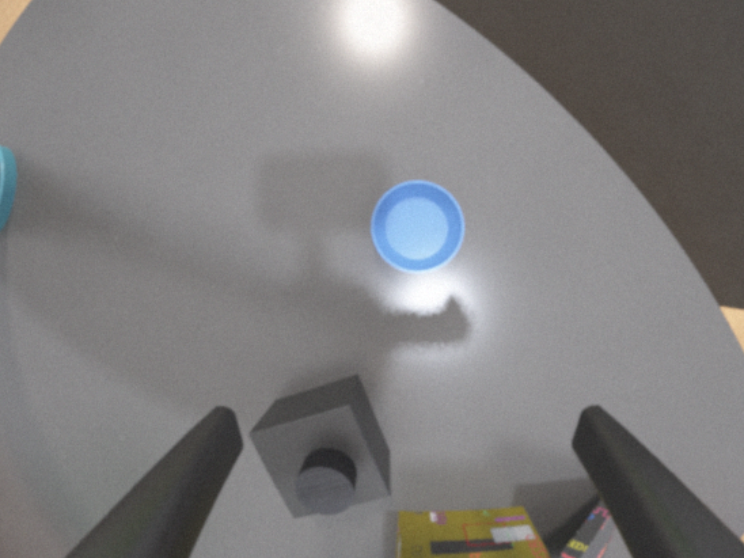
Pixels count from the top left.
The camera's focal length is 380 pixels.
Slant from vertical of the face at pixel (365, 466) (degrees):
89
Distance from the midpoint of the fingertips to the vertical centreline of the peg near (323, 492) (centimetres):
8
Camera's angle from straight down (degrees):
4
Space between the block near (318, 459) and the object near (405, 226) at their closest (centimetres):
7
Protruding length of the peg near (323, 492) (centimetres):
2
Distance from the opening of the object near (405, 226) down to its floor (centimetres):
1
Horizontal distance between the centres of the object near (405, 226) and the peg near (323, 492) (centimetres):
14
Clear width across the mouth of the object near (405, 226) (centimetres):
5
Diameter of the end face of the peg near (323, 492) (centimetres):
3
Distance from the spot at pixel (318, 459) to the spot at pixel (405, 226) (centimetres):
14
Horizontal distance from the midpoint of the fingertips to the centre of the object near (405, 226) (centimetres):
7
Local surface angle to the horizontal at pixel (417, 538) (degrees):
90
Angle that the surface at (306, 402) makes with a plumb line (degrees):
0
